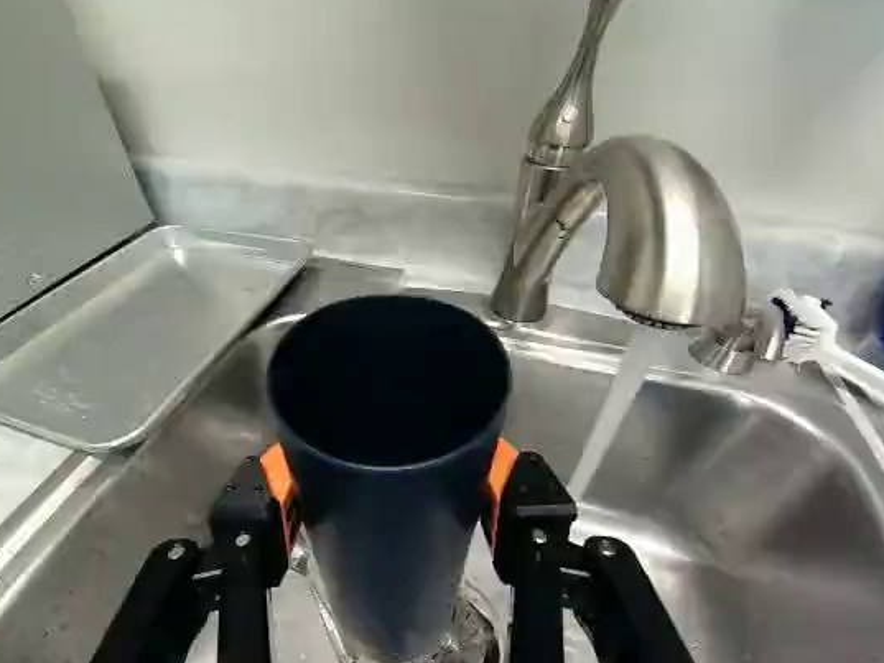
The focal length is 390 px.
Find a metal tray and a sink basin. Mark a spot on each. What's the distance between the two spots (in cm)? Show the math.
Metal tray: pixel (81, 370), depth ≈ 36.8 cm
Sink basin: pixel (743, 489), depth ≈ 36.1 cm
Offset across the image ≈ 63.4 cm
Depth offset = 36.8 − 36.1 = 0.7 cm
Straight-line distance = √(offset across the image² + depth offset²) = √(63.4² + 0.7²) = 63.4 cm
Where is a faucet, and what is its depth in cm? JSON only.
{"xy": [674, 264], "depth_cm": 14.6}
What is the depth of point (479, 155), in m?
0.418
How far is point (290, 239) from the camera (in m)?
0.487
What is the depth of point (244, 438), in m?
0.421
